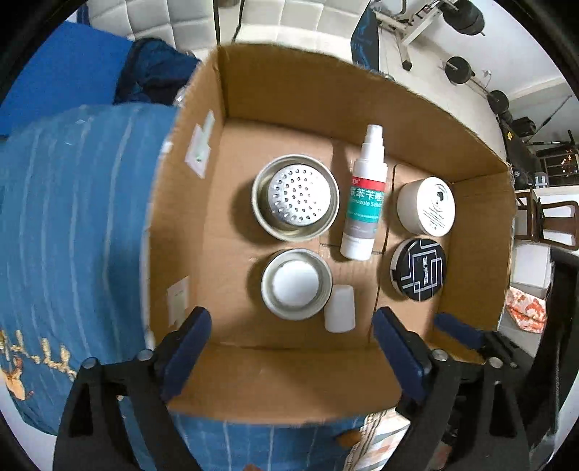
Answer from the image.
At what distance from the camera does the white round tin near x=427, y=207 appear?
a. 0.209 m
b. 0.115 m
a
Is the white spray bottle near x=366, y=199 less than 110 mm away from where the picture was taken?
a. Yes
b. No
b
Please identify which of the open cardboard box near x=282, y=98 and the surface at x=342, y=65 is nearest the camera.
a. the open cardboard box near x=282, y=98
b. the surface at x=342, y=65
b
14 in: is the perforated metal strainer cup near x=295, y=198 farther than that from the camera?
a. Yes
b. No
b
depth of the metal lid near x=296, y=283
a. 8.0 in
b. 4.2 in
a
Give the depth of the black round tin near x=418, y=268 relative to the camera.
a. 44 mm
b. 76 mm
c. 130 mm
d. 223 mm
d
